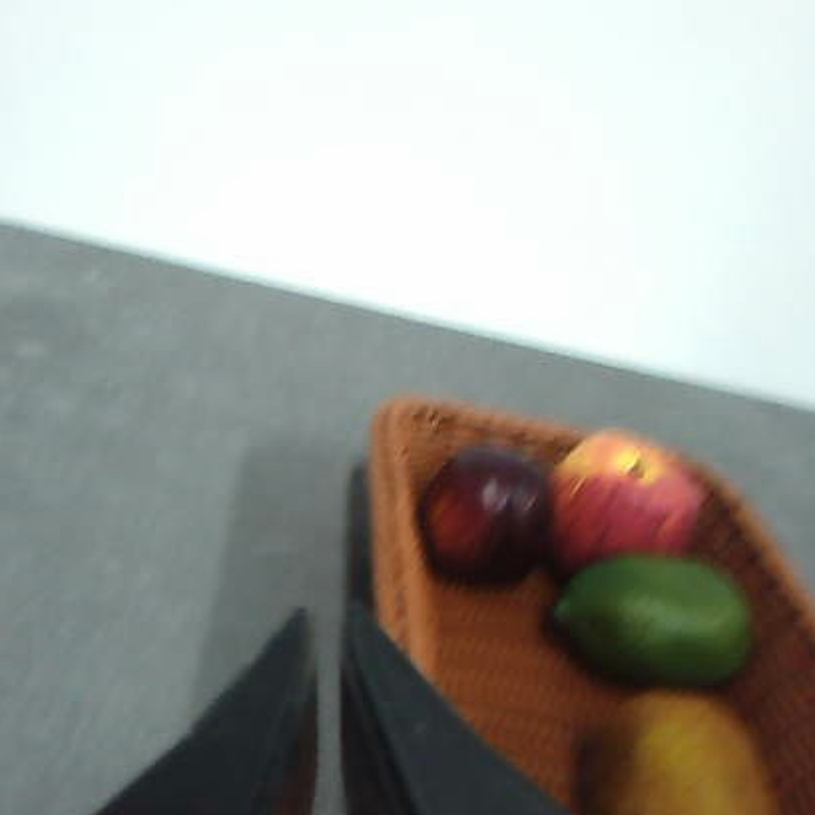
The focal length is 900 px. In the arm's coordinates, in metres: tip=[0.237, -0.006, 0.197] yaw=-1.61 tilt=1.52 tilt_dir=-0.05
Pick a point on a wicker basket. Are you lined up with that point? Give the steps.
Wicker basket: at (475, 676)
Where the gripper would land if lowered straight down: below the picture
Gap right in the picture ~ 0.095 m
Gap up in the picture ~ 0.201 m
Picture right, in the arm's axes = (cos(yaw), sin(yaw)) = (cos(-1.61), sin(-1.61)) = (-0.039, -0.999)
Picture up, in the arm's axes = (-sin(yaw), cos(yaw)) = (0.999, -0.039)
Move = gap right * picture right + gap up * picture up = 0.095 * (-0.039, -0.999) + 0.201 * (0.999, -0.039) = (0.197, -0.103) m
Target = tip + move = (0.237, -0.006) + (0.197, -0.103) = (0.434, -0.109) m
Length of the move = sqrt(0.197**2 + (-0.103)**2) = 0.222 m
Lined up (within 0.02 m)? 0.222 >= 0.02, so no
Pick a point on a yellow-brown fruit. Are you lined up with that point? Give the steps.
Yellow-brown fruit: at (684, 784)
Where the gripper would land if lowered straight down: below the picture
Gap right in the picture ~ 0.140 m
Gap up in the picture ~ 0.118 m
Picture right, in the arm's axes = (cos(yaw), sin(yaw)) = (cos(-1.61), sin(-1.61)) = (-0.039, -0.999)
Picture up, in the arm's axes = (-sin(yaw), cos(yaw)) = (0.999, -0.039)
Move = gap right * picture right + gap up * picture up = 0.140 * (-0.039, -0.999) + 0.118 * (0.999, -0.039) = (0.112, -0.144) m
Target = tip + move = (0.237, -0.006) + (0.112, -0.144) = (0.349, -0.150) m
Length of the move = sqrt(0.112**2 + (-0.144)**2) = 0.182 m
Lined up (within 0.02 m)? 0.182 >= 0.02, so no
